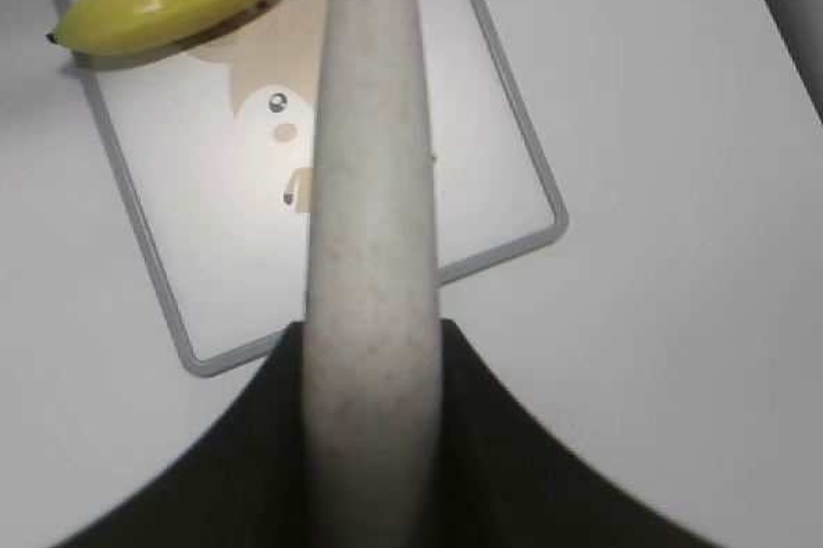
left or right from the jaws to the banana: Left.
gripper advance needed to reach the banana: 26.7 cm.
